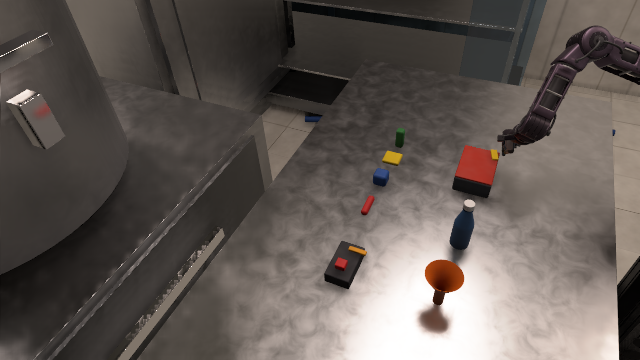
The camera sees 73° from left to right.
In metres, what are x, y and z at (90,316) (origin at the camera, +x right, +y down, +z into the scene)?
(-0.628, 0.374, 1.185)

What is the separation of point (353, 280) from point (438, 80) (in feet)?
3.468

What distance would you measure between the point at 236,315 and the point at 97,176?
64.3 cm

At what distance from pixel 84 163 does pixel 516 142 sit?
1263 mm

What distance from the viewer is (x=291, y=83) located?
328.1 centimetres

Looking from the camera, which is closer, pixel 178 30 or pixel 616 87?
pixel 178 30

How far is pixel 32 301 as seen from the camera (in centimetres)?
119.3

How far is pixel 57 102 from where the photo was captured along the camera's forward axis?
1150mm

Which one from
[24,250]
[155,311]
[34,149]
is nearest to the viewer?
[34,149]

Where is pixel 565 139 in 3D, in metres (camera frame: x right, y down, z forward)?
(0.856, -0.141, 1.510)

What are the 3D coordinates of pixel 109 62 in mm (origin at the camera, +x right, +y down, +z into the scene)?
(-1090, -609, 2242)

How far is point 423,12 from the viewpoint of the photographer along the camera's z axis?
2.464 meters

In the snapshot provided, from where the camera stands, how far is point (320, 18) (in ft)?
11.880

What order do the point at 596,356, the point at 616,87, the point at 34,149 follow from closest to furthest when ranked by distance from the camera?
the point at 596,356 → the point at 34,149 → the point at 616,87

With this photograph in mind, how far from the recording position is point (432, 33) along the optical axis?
332.4cm

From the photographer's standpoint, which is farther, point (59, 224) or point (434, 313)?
point (59, 224)

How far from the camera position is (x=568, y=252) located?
3.830ft

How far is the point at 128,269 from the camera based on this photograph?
1.300 metres

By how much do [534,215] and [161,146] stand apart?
132.4 cm

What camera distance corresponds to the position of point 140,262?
131.2 cm

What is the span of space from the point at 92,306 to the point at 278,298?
53.9cm

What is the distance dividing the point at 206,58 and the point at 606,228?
198.3cm
